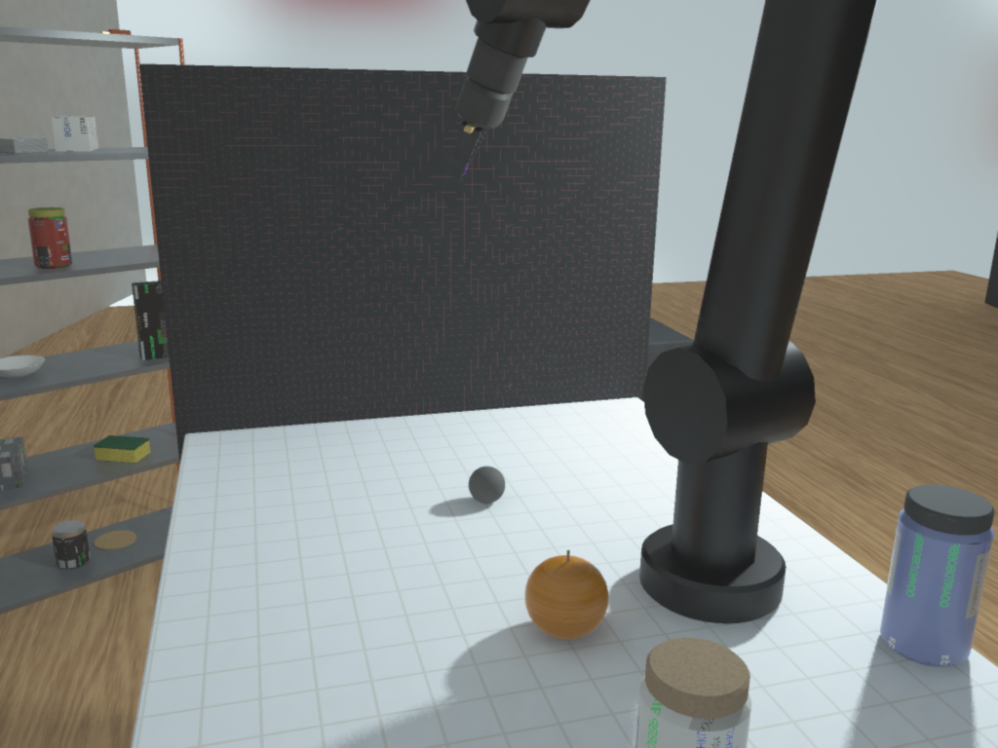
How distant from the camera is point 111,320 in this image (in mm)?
4445

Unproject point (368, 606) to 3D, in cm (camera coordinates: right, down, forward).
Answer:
(-11.1, 19.8, 73.8)

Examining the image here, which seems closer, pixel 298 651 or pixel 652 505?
pixel 298 651

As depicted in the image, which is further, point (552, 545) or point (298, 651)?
point (552, 545)

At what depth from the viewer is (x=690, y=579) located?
721 millimetres

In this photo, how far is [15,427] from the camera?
2.99 meters

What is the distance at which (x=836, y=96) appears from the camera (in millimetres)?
591

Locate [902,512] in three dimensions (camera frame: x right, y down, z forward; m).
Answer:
(0.313, 0.108, 0.674)

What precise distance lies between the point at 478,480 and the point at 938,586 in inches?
17.41

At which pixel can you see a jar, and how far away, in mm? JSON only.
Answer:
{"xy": [693, 696], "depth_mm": 484}

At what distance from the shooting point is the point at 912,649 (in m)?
0.67

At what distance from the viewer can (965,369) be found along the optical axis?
3821 millimetres

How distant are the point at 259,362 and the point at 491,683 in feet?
2.00

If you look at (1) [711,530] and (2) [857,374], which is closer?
(1) [711,530]

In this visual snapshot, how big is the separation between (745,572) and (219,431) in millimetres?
696

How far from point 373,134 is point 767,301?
602mm

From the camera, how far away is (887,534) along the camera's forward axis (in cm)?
232.1

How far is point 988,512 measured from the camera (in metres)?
0.64
